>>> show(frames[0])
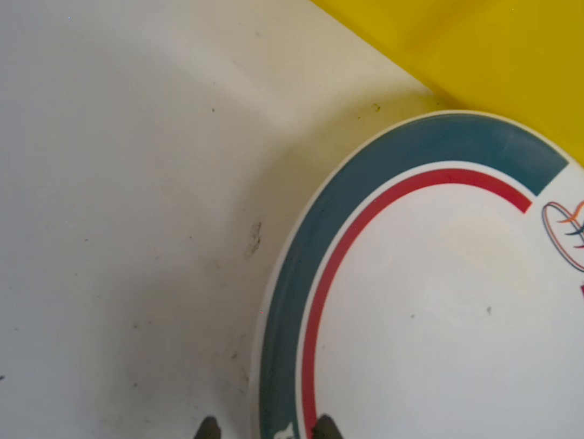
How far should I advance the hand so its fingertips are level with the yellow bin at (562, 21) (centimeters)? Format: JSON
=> {"estimate_cm": 5.8}
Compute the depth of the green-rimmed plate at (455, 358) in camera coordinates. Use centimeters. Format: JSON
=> {"estimate_cm": 13.9}
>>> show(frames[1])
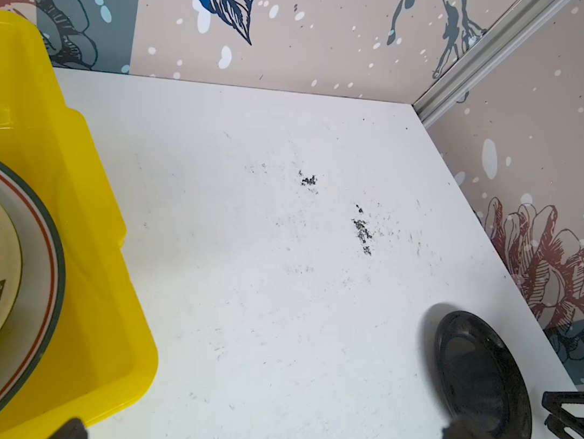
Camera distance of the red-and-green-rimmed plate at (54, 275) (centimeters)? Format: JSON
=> {"estimate_cm": 23.9}
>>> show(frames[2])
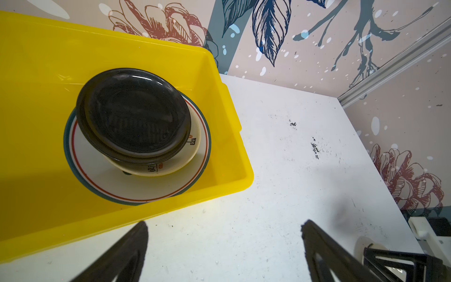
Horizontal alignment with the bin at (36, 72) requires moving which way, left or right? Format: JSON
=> {"estimate": "left"}
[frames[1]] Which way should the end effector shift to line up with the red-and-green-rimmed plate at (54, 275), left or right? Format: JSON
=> {"estimate": "left"}
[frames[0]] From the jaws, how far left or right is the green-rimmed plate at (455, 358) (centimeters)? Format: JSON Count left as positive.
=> {"left_cm": -7.4}
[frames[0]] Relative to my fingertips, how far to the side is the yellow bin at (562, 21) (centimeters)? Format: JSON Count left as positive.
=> {"left_cm": -8.9}
